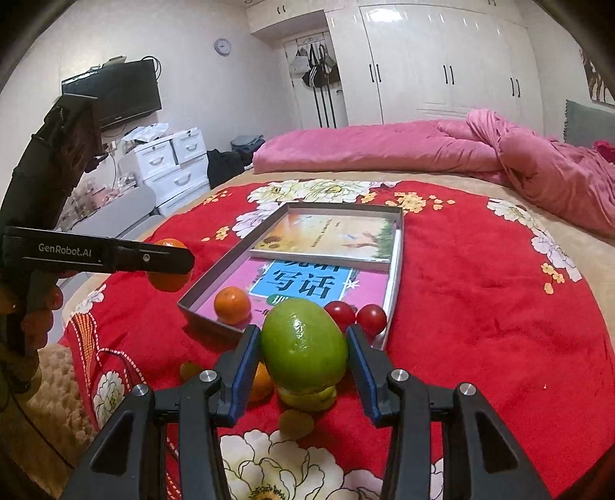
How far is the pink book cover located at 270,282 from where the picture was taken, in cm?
Roughly 30.3 cm.
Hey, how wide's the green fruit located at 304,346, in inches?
Roughly 1.5 in.
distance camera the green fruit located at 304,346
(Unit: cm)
Roughly 10.0 cm.
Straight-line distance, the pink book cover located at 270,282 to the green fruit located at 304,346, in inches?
Roughly 8.2 in.
